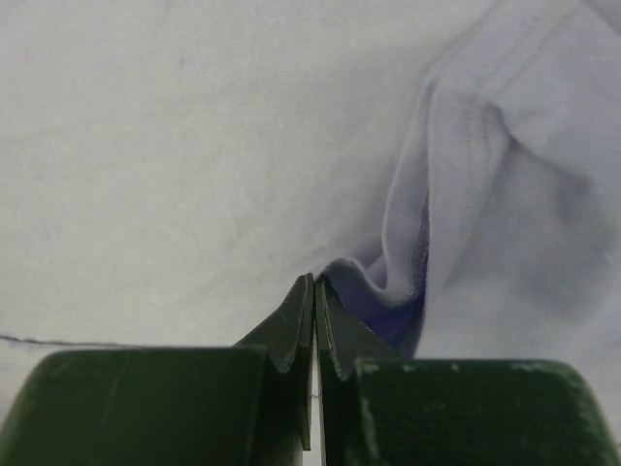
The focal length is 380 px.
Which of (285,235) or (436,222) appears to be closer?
(436,222)

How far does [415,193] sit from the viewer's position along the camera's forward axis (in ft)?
0.499

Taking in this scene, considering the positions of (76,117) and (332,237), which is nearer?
(332,237)

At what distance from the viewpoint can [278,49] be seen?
0.156 m

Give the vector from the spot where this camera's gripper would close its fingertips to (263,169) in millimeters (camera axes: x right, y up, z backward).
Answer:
(-24, 50, -27)

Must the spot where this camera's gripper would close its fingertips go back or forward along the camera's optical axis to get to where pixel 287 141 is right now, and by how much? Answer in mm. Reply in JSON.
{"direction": "forward", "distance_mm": 19}

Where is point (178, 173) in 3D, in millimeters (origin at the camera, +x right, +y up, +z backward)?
(-71, 33, -194)

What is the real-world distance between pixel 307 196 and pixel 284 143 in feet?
0.084

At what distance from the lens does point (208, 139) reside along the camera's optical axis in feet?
0.595

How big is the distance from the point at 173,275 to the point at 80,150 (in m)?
0.086

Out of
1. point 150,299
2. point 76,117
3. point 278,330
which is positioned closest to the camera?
point 278,330

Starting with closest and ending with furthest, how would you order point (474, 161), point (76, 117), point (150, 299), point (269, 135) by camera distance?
point (474, 161), point (269, 135), point (76, 117), point (150, 299)

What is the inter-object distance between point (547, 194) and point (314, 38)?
10.7 cm

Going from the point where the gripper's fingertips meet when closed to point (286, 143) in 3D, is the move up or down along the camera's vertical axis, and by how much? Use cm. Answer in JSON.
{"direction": "up", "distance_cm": 6.0}

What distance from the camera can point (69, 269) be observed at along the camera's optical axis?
0.248 meters

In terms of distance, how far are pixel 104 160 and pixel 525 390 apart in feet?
0.749

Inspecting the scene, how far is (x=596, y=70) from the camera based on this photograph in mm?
119

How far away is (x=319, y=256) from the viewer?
182 mm

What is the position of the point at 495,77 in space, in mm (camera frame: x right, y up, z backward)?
(60, 55, -128)

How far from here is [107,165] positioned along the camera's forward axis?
0.682ft

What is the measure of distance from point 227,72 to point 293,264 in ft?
0.304

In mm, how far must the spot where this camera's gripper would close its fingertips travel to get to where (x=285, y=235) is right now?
43

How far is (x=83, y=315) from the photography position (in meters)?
0.259

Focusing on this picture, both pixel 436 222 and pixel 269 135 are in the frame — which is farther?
pixel 269 135

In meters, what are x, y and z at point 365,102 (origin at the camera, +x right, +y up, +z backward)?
(0.019, 0.054, -0.152)

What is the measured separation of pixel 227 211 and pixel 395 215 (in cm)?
8.5

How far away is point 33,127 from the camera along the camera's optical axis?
217 millimetres
